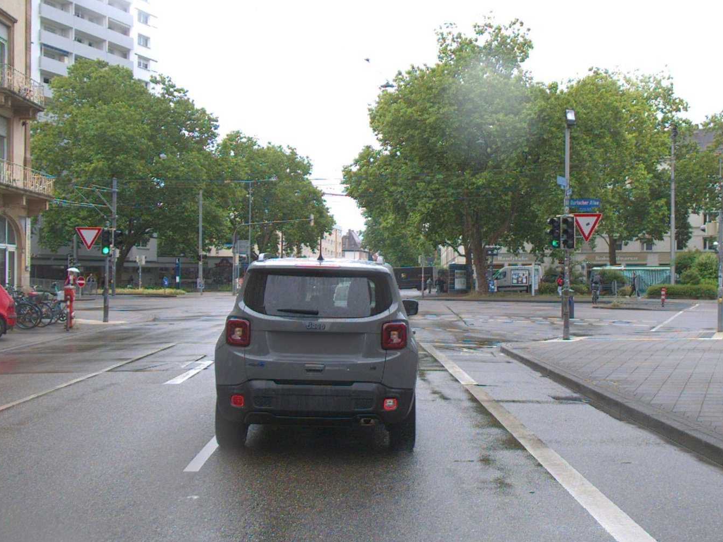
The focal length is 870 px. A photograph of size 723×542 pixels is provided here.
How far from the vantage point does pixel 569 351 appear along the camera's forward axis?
56.4 ft

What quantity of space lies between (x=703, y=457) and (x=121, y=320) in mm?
27153

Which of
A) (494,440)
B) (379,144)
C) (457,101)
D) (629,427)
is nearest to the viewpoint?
(494,440)

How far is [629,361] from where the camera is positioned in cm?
1496

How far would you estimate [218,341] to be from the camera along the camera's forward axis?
7.12 metres

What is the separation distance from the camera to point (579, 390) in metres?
12.4

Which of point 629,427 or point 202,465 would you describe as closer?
point 202,465

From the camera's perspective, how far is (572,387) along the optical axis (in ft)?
41.9

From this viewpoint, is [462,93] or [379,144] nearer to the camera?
[462,93]

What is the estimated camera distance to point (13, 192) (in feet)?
114

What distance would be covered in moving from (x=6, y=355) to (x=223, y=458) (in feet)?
42.8

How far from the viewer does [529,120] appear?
61.9 m

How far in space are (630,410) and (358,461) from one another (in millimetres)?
4573

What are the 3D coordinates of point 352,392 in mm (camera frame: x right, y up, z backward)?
(-71, -933, -7071)

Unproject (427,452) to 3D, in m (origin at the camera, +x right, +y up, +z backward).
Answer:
(0.53, -1.39, -7.00)

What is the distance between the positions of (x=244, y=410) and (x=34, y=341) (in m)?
16.6

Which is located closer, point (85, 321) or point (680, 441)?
point (680, 441)

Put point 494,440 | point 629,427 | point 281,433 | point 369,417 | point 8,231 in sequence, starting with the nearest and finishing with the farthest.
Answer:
point 369,417 < point 281,433 < point 494,440 < point 629,427 < point 8,231

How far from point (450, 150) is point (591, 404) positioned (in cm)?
6108

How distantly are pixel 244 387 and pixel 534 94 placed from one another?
59067 mm

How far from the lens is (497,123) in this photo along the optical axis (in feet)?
204

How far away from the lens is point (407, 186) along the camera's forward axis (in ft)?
211

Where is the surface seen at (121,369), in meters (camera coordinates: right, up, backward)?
(-4.15, -1.63, -15.35)
